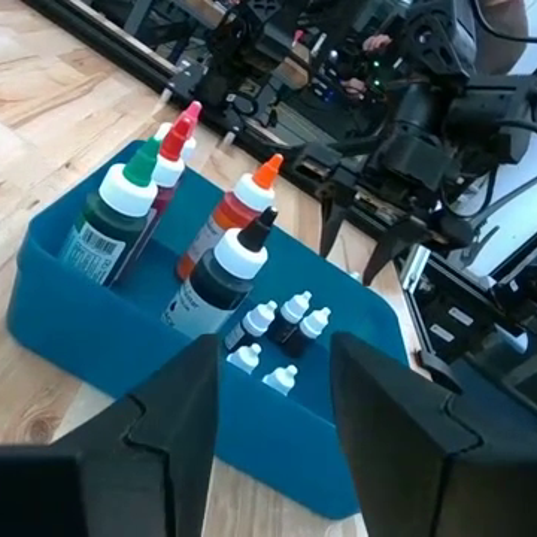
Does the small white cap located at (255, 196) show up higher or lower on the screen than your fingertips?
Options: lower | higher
higher
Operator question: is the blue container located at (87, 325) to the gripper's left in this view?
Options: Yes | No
Yes
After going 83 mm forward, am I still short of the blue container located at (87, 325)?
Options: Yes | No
Yes
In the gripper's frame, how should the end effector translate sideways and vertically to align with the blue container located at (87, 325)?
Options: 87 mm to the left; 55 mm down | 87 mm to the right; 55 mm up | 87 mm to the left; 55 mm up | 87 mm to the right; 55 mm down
87 mm to the left; 55 mm down
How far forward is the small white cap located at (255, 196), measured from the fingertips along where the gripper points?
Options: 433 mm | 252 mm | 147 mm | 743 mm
252 mm
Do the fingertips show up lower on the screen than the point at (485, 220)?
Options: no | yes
yes
